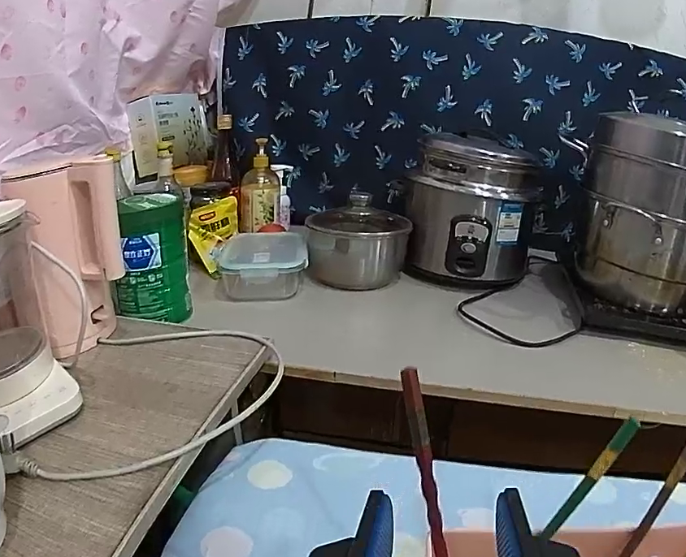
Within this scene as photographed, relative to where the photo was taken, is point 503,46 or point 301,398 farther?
point 503,46

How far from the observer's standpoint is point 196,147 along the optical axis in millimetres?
1103

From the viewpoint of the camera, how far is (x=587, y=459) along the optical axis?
680 millimetres

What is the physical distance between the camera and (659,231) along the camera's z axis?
0.653 meters

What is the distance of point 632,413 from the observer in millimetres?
538

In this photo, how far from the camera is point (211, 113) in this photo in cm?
118.7

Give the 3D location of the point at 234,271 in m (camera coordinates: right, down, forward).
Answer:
(-0.173, -0.015, 0.788)

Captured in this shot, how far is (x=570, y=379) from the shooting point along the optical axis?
23.80 inches

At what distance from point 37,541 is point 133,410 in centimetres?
18.9

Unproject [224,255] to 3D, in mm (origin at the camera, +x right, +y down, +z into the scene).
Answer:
(-200, -43, 832)

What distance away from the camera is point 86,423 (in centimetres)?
46.2

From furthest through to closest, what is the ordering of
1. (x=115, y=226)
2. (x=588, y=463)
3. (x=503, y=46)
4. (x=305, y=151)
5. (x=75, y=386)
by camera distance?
(x=305, y=151), (x=503, y=46), (x=588, y=463), (x=115, y=226), (x=75, y=386)

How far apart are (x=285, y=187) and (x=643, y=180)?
29.53 inches

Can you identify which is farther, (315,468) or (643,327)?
(643,327)

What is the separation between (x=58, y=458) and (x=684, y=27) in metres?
1.443

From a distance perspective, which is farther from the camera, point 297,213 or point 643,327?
point 297,213

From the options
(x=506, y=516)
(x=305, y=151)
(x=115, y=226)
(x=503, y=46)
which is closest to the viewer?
(x=506, y=516)

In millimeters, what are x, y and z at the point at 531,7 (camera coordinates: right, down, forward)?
(401, -668, 1008)

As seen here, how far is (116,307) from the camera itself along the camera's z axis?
2.296 ft

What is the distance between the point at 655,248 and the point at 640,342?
0.165m

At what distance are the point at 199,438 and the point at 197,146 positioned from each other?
830mm

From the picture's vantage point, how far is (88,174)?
53.2 centimetres

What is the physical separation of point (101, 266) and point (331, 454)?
0.362 metres
